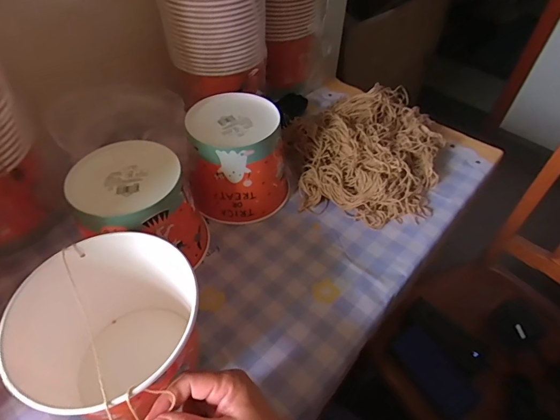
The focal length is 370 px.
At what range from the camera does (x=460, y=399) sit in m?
0.654

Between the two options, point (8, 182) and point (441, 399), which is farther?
point (441, 399)

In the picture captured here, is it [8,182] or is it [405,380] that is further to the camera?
[405,380]

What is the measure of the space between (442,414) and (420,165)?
441 millimetres

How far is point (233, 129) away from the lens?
0.518 meters

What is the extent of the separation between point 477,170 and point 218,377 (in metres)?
0.582

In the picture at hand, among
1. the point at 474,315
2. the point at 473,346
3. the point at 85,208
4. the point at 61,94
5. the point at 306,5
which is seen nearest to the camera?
the point at 85,208

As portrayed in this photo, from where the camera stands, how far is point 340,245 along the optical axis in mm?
542

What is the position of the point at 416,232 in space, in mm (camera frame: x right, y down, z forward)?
(207, 34, 564)

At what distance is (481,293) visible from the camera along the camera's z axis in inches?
36.45

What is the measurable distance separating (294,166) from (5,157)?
41.0 centimetres

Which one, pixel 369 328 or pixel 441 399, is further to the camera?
pixel 441 399

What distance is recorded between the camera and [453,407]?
65.4 centimetres

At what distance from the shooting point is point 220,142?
0.494 metres

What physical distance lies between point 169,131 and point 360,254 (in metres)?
0.373

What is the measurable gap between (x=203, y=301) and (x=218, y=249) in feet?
0.272

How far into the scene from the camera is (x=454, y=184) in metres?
0.640

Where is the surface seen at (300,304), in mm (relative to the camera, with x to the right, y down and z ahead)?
(26, 120, 475)

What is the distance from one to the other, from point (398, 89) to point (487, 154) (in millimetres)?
212

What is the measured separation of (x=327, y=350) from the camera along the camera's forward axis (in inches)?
17.16

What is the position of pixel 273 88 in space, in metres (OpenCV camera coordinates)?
(-0.012, -0.240, 0.732)

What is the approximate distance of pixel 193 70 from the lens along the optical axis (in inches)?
23.47

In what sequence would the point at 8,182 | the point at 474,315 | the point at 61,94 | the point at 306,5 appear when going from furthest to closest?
1. the point at 474,315
2. the point at 306,5
3. the point at 61,94
4. the point at 8,182
